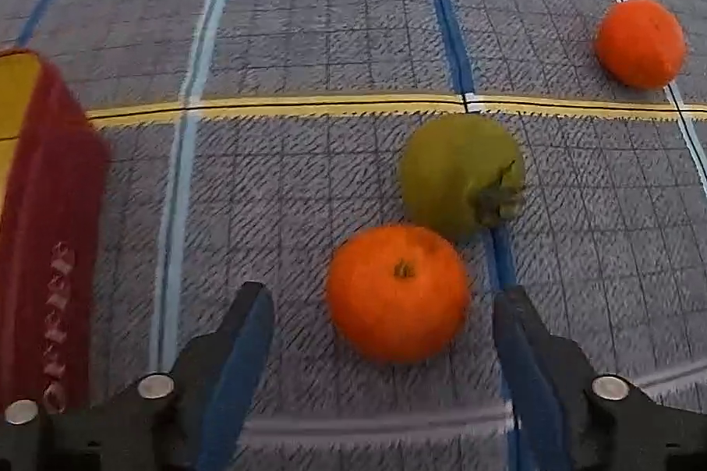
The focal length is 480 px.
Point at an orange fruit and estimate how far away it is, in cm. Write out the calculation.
Pixel: (398, 282)
Opposite edges: (326, 293), (469, 293)
Apparent size = 469 − 326 = 143 px
Real size ≈ 3.6 cm
Distance = focal length × real size / apparent size = 480 × 3.6 / 143 = 12.1 cm
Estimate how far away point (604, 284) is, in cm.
14.2
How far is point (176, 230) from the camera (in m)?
0.144
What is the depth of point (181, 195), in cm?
15.0
